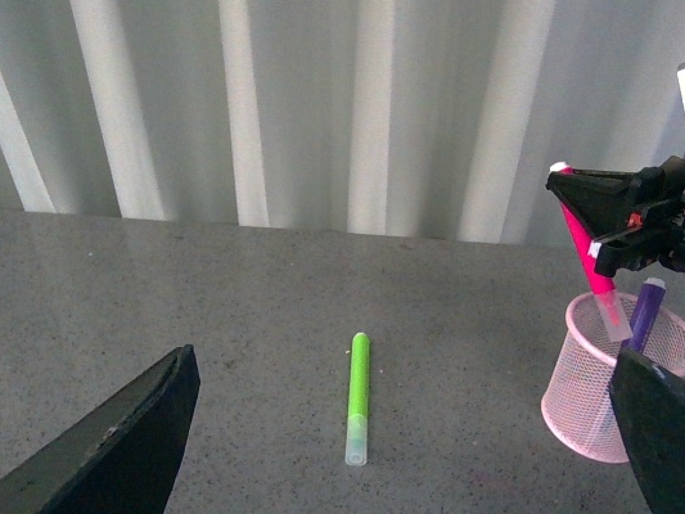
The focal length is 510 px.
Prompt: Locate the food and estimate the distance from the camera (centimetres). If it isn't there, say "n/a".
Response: n/a

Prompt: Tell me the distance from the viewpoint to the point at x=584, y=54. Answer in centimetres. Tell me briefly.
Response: About 55.6 centimetres from the camera.

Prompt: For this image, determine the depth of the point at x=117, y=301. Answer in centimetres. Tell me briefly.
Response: Estimated at 53.5 centimetres.

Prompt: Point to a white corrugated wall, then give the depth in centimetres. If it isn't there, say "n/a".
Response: x=328, y=73, 60.4 centimetres

